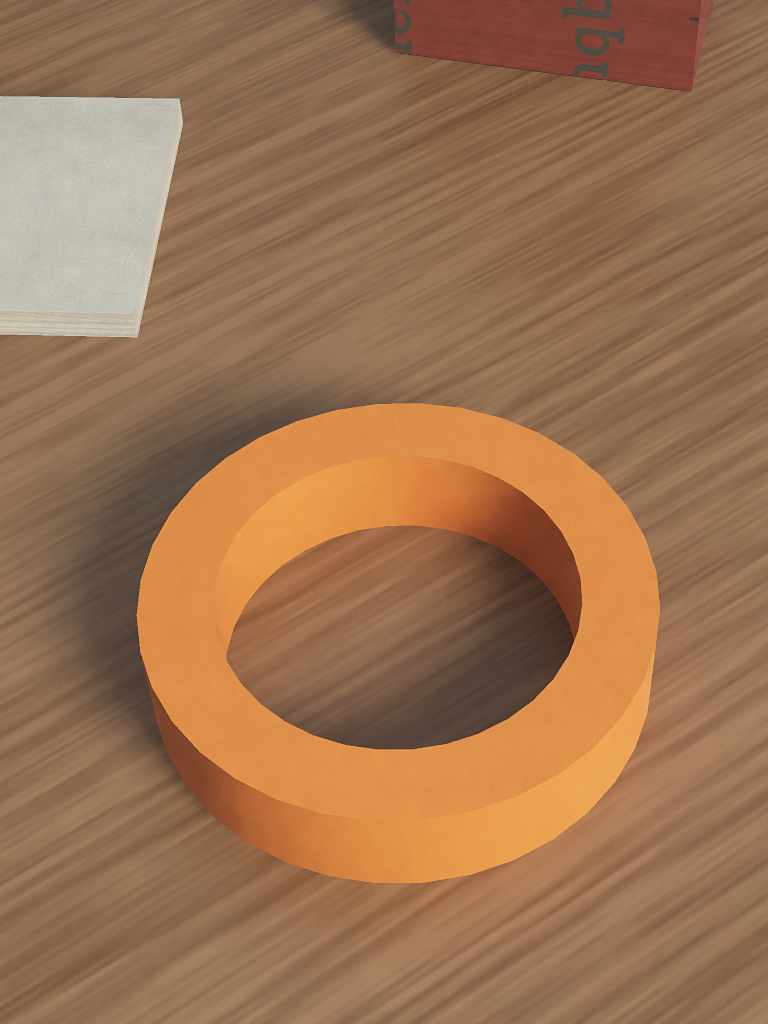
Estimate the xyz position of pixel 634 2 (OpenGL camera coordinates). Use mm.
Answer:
(68, 138, -512)

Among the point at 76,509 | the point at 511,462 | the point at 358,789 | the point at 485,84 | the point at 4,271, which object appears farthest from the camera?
the point at 485,84

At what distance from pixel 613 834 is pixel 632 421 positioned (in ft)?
0.37

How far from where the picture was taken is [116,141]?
0.51 meters

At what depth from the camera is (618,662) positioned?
1.240ft

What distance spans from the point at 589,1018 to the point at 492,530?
115 millimetres

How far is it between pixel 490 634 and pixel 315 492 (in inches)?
1.95

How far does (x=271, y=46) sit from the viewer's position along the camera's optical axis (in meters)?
0.55

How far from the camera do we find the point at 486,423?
1.380 feet

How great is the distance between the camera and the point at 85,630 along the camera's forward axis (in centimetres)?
41.8

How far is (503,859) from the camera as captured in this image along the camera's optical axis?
1.233 ft

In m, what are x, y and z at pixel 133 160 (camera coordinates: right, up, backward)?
(-0.067, 0.094, -0.507)

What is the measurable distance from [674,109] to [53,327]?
0.18 m

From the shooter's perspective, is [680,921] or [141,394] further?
[141,394]

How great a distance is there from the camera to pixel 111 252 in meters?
0.48

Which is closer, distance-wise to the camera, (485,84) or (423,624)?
(423,624)

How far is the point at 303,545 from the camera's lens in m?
0.43

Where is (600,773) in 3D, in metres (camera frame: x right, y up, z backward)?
(0.043, -0.052, -0.377)

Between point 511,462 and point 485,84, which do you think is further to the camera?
point 485,84

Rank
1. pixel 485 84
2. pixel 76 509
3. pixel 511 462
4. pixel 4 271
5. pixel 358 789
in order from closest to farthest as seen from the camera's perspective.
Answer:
pixel 358 789 → pixel 511 462 → pixel 76 509 → pixel 4 271 → pixel 485 84

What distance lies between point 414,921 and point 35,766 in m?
0.09

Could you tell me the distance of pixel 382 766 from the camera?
36.4 cm

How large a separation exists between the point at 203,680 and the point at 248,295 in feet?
0.45
